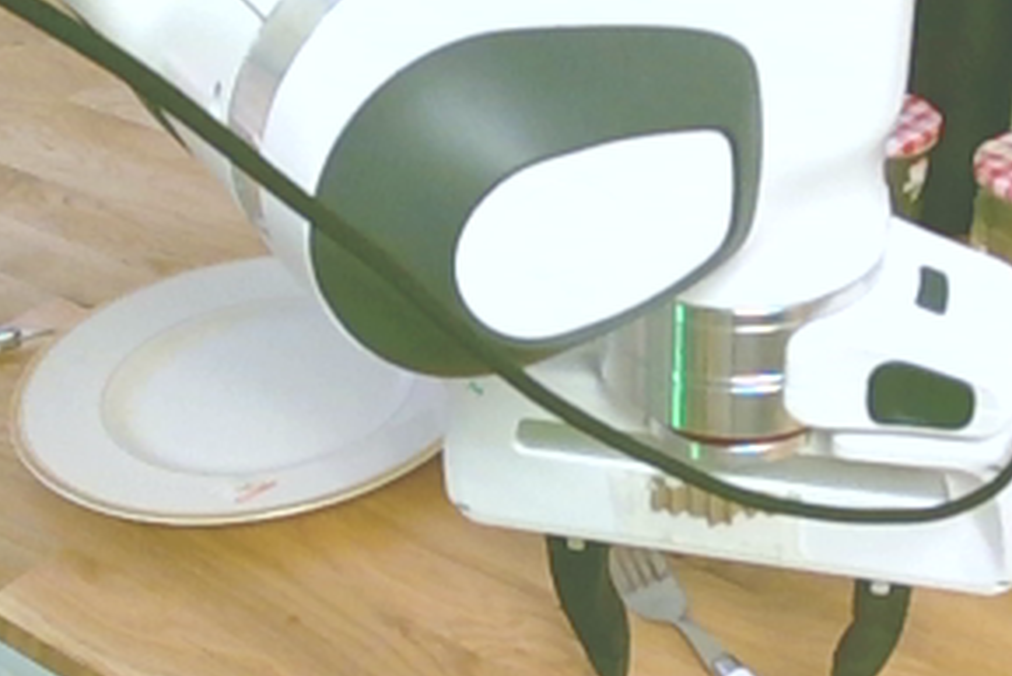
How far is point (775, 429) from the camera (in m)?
0.40
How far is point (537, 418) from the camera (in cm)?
45.2
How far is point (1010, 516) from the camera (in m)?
0.42
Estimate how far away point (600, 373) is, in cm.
43.1
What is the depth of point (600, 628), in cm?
51.9
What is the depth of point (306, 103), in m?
0.29
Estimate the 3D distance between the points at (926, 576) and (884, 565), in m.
0.01
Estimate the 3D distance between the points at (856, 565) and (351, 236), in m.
0.23
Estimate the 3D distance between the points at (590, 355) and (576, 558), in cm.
9.3
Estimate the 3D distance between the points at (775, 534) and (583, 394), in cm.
8.0
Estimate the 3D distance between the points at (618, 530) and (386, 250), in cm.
20.2
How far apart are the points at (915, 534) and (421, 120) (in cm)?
23.0
